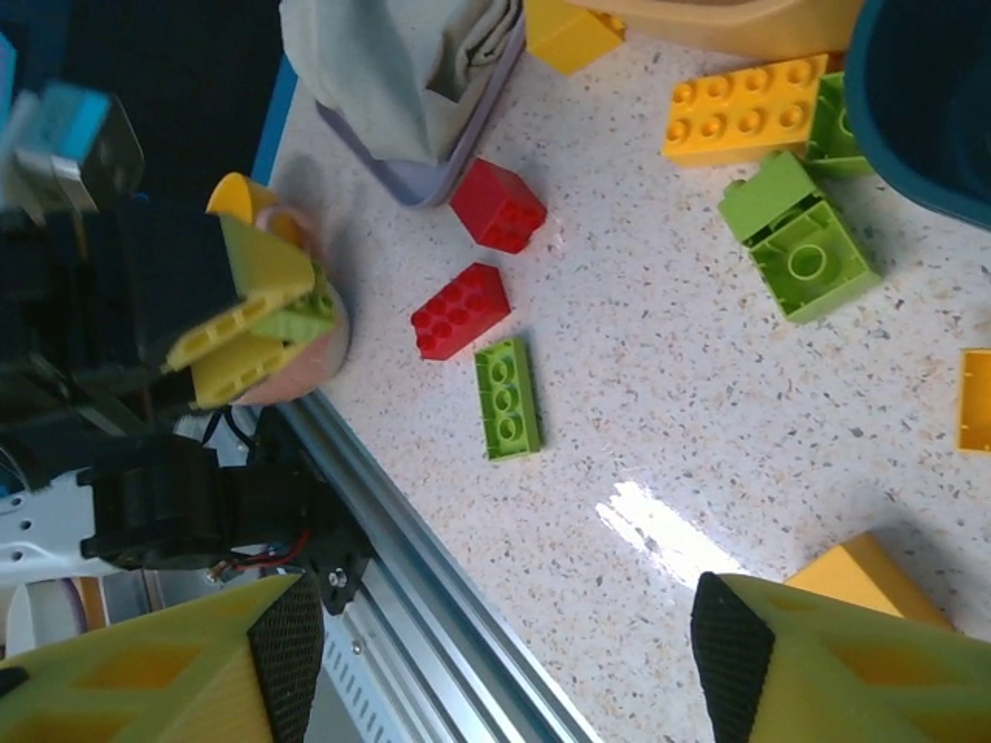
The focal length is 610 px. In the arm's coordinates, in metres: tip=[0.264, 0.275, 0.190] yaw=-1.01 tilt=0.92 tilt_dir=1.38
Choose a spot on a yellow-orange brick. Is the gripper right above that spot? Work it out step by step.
Yellow-orange brick: pixel (874, 573)
Going straight down, the gripper lands at: (846, 509)
Gap right in the image ≈ 0.014 m
Gap up in the image ≈ -0.017 m
Image right, in the arm's axes = (cos(yaw), sin(yaw)) = (cos(-1.01), sin(-1.01)) = (0.532, -0.847)
Image up, in the arm's axes = (-sin(yaw), cos(yaw)) = (0.847, 0.532)
Move = gap right × image right + gap up × image up = 0.014 × (0.532, -0.847) + (-0.017) × (0.847, 0.532) = (-0.007, -0.021) m
New position = tip + move = (0.264, 0.275) + (-0.007, -0.021) = (0.257, 0.254) m
Distance to move = √((-0.007)² + (-0.021)²) = 0.022 m
Lined up (within 0.02 m)? 0.022 ≥ 0.02, so no
